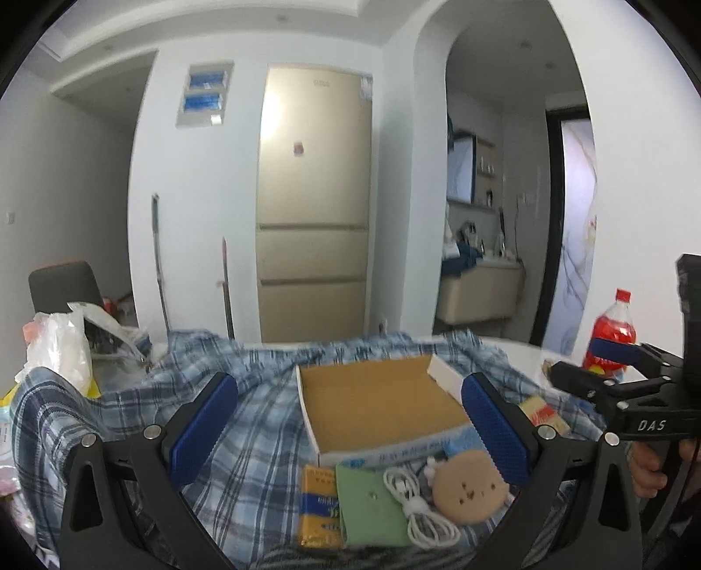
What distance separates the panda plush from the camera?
Can't see any panda plush.
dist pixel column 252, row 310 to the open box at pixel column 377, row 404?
Approximately 1.47 m.
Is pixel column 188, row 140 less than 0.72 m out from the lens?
No.
